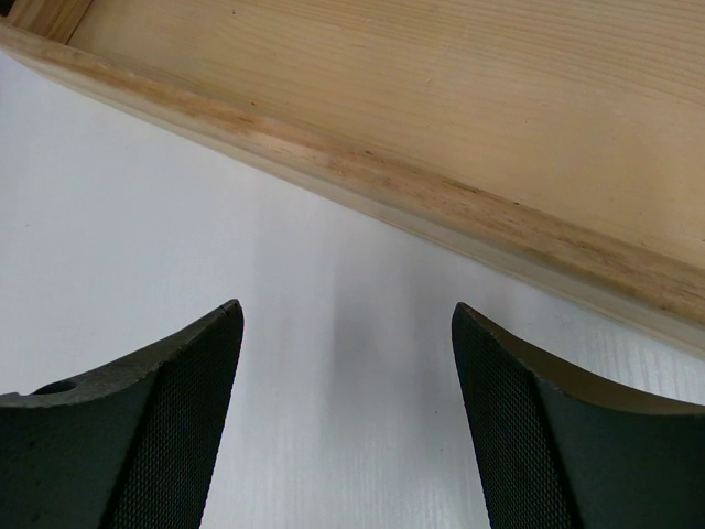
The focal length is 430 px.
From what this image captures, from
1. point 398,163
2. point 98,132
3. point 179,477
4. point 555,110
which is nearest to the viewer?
point 179,477

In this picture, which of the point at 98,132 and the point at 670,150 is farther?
the point at 98,132

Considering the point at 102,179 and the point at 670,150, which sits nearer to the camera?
the point at 670,150

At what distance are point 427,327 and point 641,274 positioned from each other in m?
0.093

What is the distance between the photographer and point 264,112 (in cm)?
26.4

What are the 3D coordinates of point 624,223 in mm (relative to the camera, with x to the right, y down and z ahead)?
(115, -17, 182)

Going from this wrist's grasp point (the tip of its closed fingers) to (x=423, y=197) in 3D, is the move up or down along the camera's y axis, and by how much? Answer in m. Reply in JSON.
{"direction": "up", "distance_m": 0.043}

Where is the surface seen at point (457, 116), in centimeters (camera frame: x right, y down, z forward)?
(5.3, -7.6, 22.0)

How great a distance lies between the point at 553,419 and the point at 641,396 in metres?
0.016

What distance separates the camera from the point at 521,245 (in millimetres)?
150

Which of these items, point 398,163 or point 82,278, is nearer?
point 398,163

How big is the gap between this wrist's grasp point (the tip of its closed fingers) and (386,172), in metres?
0.062

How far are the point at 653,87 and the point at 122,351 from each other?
1.029 ft

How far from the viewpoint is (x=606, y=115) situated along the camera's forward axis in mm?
194

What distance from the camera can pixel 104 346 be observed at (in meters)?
0.268

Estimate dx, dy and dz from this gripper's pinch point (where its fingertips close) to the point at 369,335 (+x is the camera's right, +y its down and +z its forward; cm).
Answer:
(1.0, 1.7, 6.3)

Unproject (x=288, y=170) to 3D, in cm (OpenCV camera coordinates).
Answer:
(-3.3, -4.7, 21.5)

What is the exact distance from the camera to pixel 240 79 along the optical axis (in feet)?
0.911

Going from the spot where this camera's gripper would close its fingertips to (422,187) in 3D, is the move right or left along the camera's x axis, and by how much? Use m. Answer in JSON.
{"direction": "right", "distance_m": 0.029}

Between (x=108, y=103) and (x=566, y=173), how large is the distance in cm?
30.6

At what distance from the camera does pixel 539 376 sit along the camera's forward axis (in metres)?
0.086

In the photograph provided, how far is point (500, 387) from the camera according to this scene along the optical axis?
103mm

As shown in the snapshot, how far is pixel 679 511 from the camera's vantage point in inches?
2.04

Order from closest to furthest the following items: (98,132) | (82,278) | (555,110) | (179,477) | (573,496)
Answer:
1. (573,496)
2. (179,477)
3. (555,110)
4. (82,278)
5. (98,132)

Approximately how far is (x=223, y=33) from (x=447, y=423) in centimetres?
28.4

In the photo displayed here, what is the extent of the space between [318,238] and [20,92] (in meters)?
0.332

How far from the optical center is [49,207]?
320 mm
